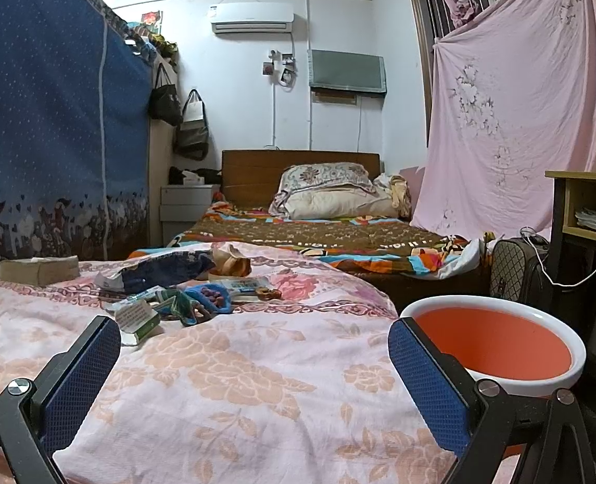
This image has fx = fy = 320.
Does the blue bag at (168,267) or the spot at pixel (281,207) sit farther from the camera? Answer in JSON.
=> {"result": "spot at pixel (281,207)"}
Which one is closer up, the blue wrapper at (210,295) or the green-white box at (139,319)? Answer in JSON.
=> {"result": "green-white box"}
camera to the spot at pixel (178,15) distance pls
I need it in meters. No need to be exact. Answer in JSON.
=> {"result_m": 2.4}
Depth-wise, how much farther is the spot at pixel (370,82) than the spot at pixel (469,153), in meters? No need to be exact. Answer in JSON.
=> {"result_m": 1.1}
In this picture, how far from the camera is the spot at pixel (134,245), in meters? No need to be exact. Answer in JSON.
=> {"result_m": 1.7}
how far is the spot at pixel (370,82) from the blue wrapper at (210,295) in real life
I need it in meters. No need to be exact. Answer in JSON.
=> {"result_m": 2.9}
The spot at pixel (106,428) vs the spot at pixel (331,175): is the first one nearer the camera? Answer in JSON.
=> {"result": true}
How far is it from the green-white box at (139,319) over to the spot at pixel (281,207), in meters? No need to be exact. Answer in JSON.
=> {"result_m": 2.1}
